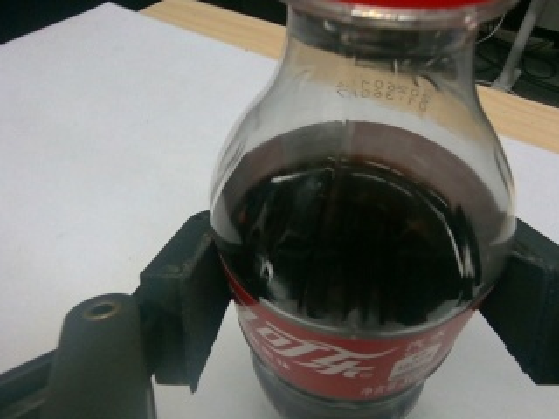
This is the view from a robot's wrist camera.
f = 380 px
1. what is distance of pixel 144,259 to the camera
It's about 20.7 cm away.
2. What depth would a depth sensor at the camera report for pixel 56,133?
About 28.7 cm from the camera.
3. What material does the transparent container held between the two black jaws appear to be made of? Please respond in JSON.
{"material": "plastic"}
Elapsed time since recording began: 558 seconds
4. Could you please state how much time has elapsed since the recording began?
The elapsed time since the recording began is 558 seconds.
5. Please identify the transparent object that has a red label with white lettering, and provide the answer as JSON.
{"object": "bottle"}
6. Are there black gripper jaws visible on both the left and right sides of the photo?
Yes, on both sides.
7. Roughly how far is the small cola bottle at 364,217 from pixel 144,259 in the actual scene?
Approximately 16.9 cm.
8. What distance is the small cola bottle at 364,217 from the camera at?
Roughly 6.3 cm.
